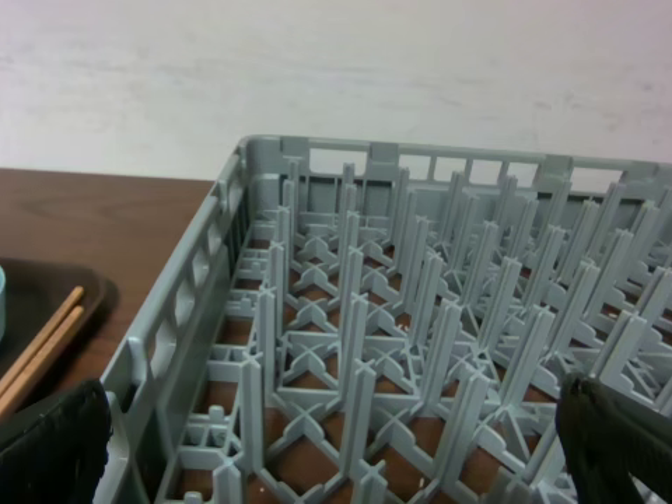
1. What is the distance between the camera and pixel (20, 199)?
52.4cm.
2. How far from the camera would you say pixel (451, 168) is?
55.0cm.
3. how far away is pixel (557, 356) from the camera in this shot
33.9cm.
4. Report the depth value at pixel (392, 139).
57.8cm.
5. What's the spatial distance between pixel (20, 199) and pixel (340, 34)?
42.3cm.
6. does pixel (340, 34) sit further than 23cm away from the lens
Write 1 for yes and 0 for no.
1
